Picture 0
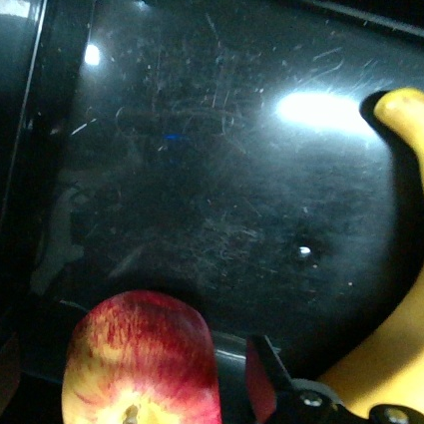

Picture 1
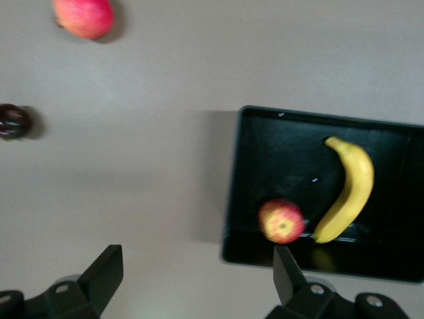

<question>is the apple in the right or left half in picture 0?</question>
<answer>left</answer>
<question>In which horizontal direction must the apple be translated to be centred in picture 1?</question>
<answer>left</answer>
